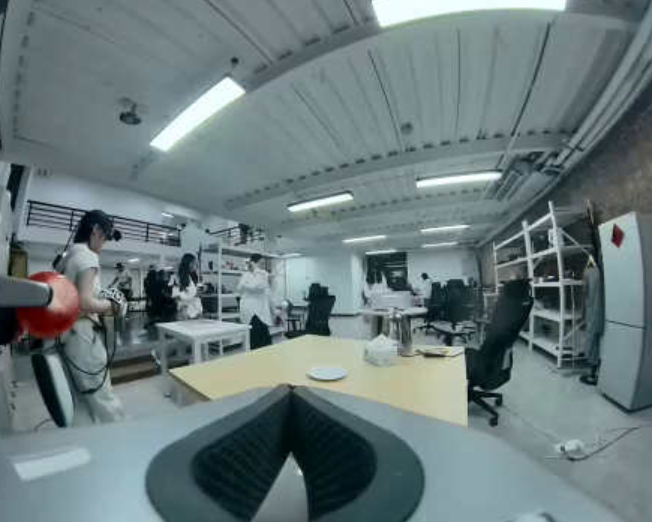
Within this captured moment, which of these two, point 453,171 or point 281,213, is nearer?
point 453,171

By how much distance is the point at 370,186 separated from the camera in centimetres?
394.5

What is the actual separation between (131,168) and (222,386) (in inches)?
138.84

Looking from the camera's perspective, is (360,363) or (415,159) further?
(415,159)

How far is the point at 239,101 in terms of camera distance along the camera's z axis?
1.598 metres

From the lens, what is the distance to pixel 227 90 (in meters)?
1.299

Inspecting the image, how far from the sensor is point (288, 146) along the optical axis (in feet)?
8.785

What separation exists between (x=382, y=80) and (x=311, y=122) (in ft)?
2.848

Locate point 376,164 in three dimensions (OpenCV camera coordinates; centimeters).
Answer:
(71.9, -133.3, 302.9)

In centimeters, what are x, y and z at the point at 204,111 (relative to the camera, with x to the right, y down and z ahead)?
(-90.5, -118.7, 144.4)

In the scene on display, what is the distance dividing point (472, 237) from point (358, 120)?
4.241 metres

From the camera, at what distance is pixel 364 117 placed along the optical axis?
2.240 m

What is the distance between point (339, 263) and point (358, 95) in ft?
13.470

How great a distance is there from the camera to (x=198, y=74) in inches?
55.95

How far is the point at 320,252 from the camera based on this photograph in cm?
591.8

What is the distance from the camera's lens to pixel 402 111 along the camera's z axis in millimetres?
2145

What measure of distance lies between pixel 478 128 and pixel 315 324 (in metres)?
3.217

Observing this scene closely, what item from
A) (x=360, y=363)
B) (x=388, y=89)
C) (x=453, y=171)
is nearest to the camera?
(x=360, y=363)

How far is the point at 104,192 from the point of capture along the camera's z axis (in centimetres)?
508.2

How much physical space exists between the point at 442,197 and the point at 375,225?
1.712m

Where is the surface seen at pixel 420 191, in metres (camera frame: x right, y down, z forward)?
(1.789, -1.314, 4.123)

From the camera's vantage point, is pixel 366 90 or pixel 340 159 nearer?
pixel 366 90

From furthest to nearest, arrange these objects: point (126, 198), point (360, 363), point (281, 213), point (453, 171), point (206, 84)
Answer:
point (126, 198) → point (281, 213) → point (453, 171) → point (206, 84) → point (360, 363)
